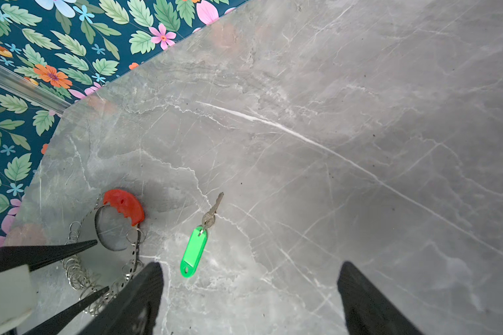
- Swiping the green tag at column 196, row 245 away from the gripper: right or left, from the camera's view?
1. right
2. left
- 2
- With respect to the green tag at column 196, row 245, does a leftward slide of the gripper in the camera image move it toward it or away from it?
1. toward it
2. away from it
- 1
